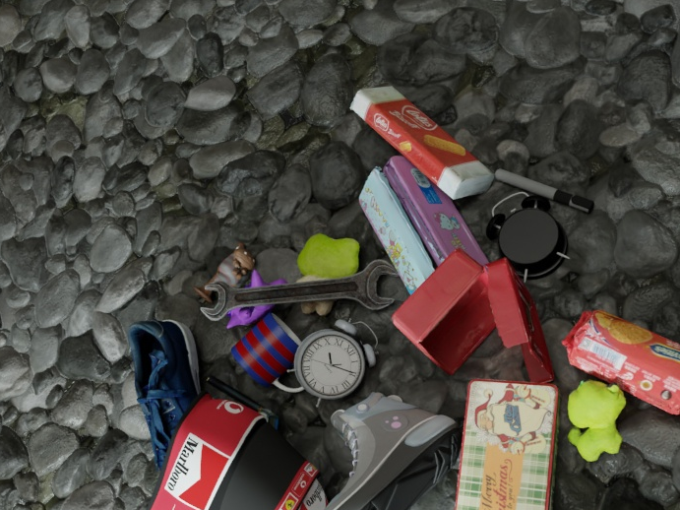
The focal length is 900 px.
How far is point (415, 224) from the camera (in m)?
1.188
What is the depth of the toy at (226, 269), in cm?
133.1
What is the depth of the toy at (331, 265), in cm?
126.9
